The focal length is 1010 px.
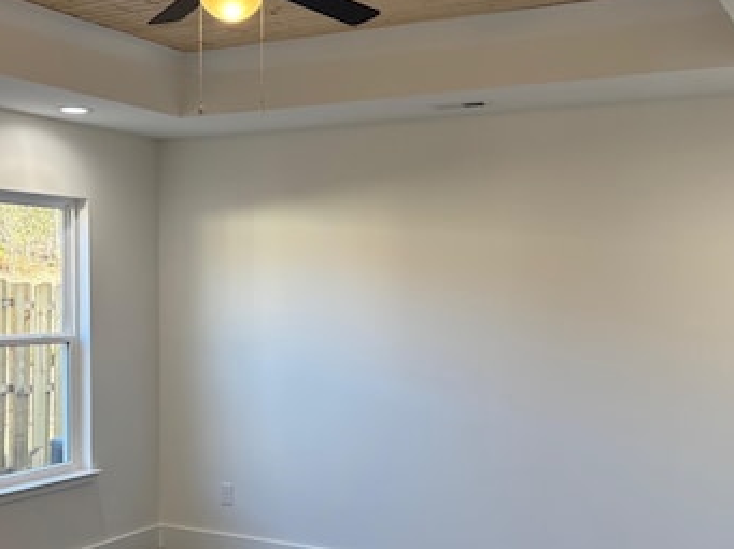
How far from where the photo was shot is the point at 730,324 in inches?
177

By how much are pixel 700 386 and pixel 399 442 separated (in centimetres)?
149

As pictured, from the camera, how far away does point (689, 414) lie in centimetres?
455

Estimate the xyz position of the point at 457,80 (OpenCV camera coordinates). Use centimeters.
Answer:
(38, -82, 445)

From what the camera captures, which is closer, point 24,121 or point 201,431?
point 24,121

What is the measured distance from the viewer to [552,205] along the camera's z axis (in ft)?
15.8

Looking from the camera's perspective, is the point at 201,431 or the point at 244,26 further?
the point at 201,431

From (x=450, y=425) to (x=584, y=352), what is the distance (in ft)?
2.48

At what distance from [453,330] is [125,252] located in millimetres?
1905

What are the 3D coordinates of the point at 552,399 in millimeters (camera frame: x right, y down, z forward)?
(874, 595, 4807)

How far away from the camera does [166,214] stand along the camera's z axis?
583 centimetres

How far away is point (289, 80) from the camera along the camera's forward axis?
484 centimetres

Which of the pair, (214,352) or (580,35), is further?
(214,352)

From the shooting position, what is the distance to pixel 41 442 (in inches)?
203

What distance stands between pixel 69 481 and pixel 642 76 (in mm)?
3367

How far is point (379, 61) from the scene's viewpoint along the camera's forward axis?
462 centimetres

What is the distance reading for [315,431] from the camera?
212 inches

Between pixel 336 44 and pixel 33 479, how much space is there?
2628 mm

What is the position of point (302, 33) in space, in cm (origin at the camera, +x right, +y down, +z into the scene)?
(-30, -109, 468)

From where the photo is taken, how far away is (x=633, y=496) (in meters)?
4.65

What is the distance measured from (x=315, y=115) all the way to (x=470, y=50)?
906 mm
